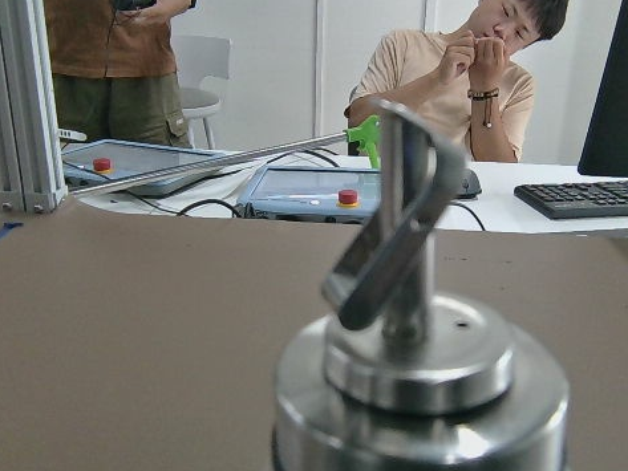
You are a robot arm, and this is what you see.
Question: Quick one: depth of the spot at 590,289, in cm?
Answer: Approx. 51.9 cm.

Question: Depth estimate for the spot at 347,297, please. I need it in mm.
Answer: Approx. 157 mm.

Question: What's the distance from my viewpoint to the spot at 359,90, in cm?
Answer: Approx. 166.8 cm.

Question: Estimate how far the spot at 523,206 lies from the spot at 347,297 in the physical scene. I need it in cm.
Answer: Approx. 94.3 cm.

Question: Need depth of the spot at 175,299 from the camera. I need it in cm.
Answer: Approx. 49.5 cm.

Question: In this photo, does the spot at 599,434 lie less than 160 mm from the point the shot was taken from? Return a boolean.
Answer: False

